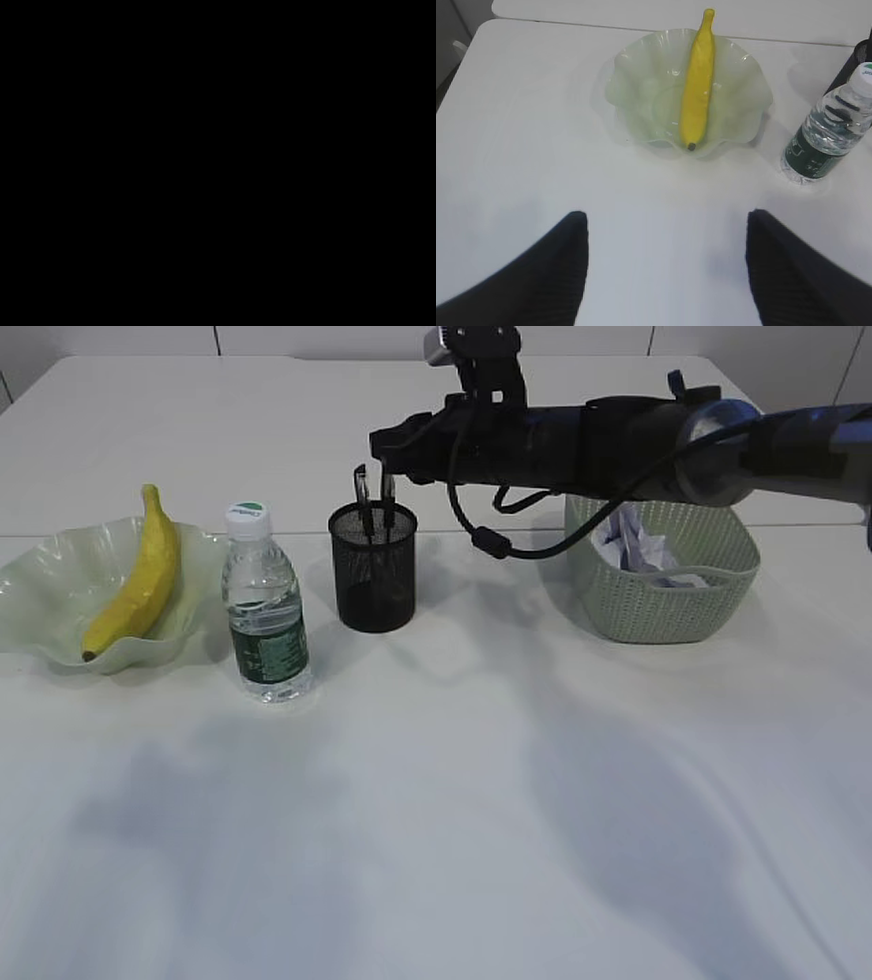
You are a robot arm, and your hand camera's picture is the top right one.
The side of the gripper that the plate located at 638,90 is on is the left.
